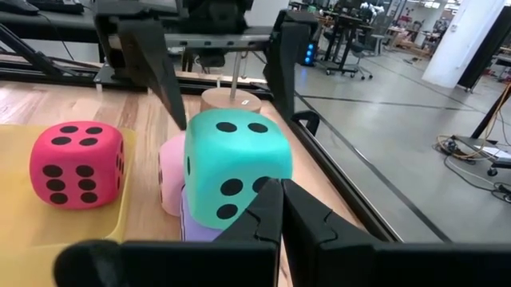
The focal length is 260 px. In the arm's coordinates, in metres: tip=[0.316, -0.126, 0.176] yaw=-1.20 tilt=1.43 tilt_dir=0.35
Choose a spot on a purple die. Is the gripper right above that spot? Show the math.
Purple die: pixel (200, 229)
Spot straight below the gripper: below the picture
Gap right in the picture ≈ -0.039 m
Gap up in the picture ≈ 0.075 m
Picture right, in the arm's axes = (cos(yaw), sin(yaw)) = (cos(-1.20), sin(-1.20)) = (0.362, -0.932)
Picture up, in the arm's axes = (-sin(yaw), cos(yaw)) = (0.932, 0.362)
Move = gap right × picture right + gap up × picture up = -0.039 × (0.362, -0.932) + 0.075 × (0.932, 0.362) = (0.056, 0.063) m
Goal = tip + move = (0.316, -0.126) + (0.056, 0.063) = (0.372, -0.063) m
Distance to move = √(0.056² + 0.063²) = 0.084 m
Lined up (within 0.02 m)? 0.084 ≥ 0.02, so no
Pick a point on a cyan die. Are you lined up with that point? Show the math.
Cyan die: pixel (231, 163)
Spot straight below the gripper: below the picture
Gap right in the picture ≈ -0.022 m
Gap up in the picture ≈ 0.068 m
Picture right, in the arm's axes = (cos(yaw), sin(yaw)) = (cos(-1.20), sin(-1.20)) = (0.362, -0.932)
Picture up, in the arm's axes = (-sin(yaw), cos(yaw)) = (0.932, 0.362)
Move = gap right × picture right + gap up × picture up = -0.022 × (0.362, -0.932) + 0.068 × (0.932, 0.362) = (0.055, 0.045) m
Goal = tip + move = (0.316, -0.126) + (0.055, 0.045) = (0.371, -0.081) m
Distance to move = √(0.055² + 0.045²) = 0.071 m
Lined up (within 0.02 m)? 0.071 ≥ 0.02, so no
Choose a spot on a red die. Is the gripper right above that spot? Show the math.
Red die: pixel (77, 163)
Spot straight below the gripper: below the picture
Gap right in the picture ≈ -0.180 m
Gap up in the picture ≈ 0.139 m
Picture right, in the arm's axes = (cos(yaw), sin(yaw)) = (cos(-1.20), sin(-1.20)) = (0.362, -0.932)
Picture up, in the arm's axes = (-sin(yaw), cos(yaw)) = (0.932, 0.362)
Move = gap right × picture right + gap up × picture up = -0.180 × (0.362, -0.932) + 0.139 × (0.932, 0.362) = (0.064, 0.218) m
Goal = tip + move = (0.316, -0.126) + (0.064, 0.218) = (0.380, 0.092) m
Distance to move = √(0.064² + 0.218²) = 0.227 m
Lined up (within 0.02 m)? 0.227 ≥ 0.02, so no
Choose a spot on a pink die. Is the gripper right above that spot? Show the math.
Pink die: pixel (169, 185)
Spot straight below the gripper: below the picture
Gap right in the picture ≈ -0.084 m
Gap up in the picture ≈ 0.142 m
Picture right, in the arm's axes = (cos(yaw), sin(yaw)) = (cos(-1.20), sin(-1.20)) = (0.362, -0.932)
Picture up, in the arm's axes = (-sin(yaw), cos(yaw)) = (0.932, 0.362)
Move = gap right × picture right + gap up × picture up = -0.084 × (0.362, -0.932) + 0.142 × (0.932, 0.362) = (0.102, 0.130) m
Goal = tip + move = (0.316, -0.126) + (0.102, 0.130) = (0.418, 0.004) m
Distance to move = √(0.102² + 0.130²) = 0.165 m
Lined up (within 0.02 m)? 0.165 ≥ 0.02, so no
